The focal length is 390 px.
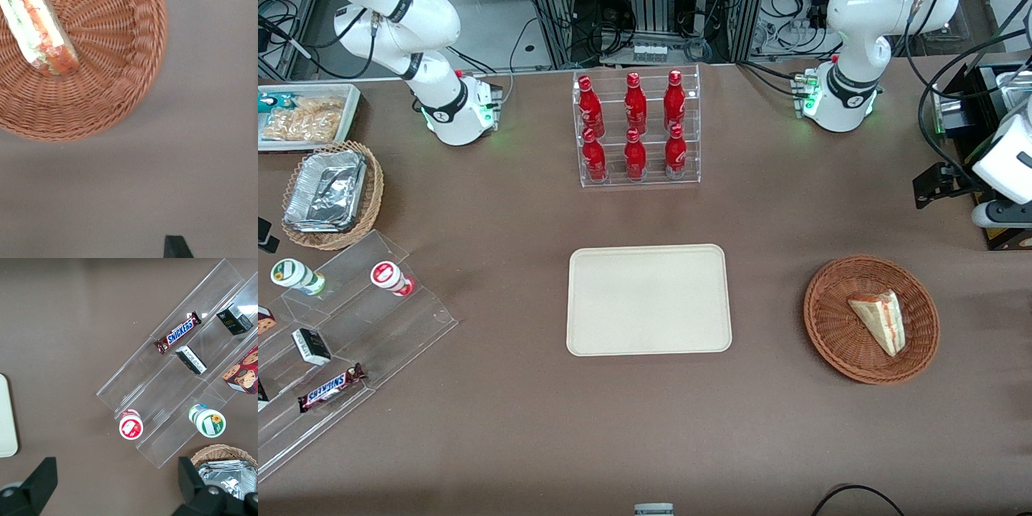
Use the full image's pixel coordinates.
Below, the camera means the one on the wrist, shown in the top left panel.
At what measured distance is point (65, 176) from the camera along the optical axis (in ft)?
1.967

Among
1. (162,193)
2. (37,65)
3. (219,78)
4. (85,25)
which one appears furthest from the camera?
(162,193)

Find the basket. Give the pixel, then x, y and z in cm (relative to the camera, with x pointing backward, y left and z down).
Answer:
[129,71], at (-53.9, 0.0, -8.0)

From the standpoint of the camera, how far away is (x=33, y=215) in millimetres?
612

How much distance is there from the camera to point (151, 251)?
65.2 centimetres

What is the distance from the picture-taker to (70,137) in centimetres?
52.5

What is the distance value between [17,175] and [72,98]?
153 millimetres

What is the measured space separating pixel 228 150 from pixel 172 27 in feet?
0.678

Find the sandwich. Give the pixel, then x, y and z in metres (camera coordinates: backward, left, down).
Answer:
(36, 22), at (-0.434, 0.107, -0.123)

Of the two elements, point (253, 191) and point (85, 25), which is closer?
point (85, 25)

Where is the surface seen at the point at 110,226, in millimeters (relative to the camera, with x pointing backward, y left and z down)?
(-632, 31, 157)

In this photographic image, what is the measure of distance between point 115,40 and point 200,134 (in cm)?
19.3

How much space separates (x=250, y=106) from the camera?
0.599 meters

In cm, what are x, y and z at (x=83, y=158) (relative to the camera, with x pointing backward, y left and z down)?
(-59.4, 7.1, 4.5)

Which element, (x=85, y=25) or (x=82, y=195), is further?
(x=82, y=195)

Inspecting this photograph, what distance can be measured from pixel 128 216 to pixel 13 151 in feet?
0.689

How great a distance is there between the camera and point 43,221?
617 millimetres

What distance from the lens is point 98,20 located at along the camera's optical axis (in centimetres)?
52.7

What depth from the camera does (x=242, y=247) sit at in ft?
2.188
